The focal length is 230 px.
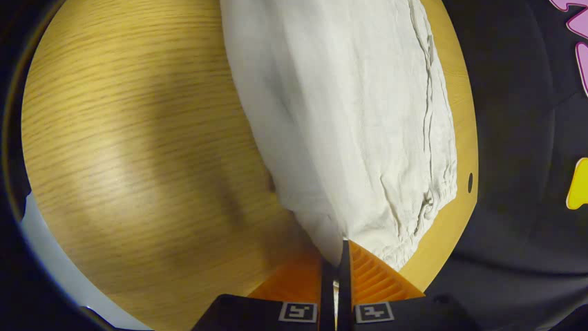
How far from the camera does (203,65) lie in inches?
3.81

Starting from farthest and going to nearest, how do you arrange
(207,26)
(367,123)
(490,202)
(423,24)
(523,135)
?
1. (490,202)
2. (523,135)
3. (423,24)
4. (367,123)
5. (207,26)

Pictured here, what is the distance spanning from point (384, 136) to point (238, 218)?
13.1 cm

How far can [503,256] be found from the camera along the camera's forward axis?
16.41 inches

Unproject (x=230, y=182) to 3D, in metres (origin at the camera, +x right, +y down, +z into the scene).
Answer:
(-0.034, 0.011, 0.113)

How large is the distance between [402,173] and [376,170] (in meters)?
0.042

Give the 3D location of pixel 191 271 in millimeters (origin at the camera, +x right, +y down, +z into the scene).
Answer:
(-59, 66, 100)

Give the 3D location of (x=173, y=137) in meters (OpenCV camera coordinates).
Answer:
(-0.058, -0.013, 0.094)

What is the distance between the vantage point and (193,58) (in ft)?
0.304

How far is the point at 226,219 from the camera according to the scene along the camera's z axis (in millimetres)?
113

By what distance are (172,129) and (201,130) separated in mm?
15

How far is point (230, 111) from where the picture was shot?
10.9cm

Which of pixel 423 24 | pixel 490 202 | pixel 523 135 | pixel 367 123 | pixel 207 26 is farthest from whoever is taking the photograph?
pixel 490 202

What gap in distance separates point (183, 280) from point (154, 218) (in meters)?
0.043

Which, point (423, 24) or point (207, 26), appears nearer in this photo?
point (207, 26)

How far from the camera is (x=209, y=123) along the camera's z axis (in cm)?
10.4

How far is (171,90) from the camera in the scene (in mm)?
90

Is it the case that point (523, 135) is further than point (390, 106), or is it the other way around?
point (523, 135)

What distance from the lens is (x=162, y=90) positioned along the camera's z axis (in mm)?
87

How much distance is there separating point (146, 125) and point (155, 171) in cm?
2.4

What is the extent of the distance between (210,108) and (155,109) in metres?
0.029

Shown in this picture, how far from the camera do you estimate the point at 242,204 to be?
118 millimetres

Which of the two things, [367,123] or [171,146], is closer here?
[171,146]
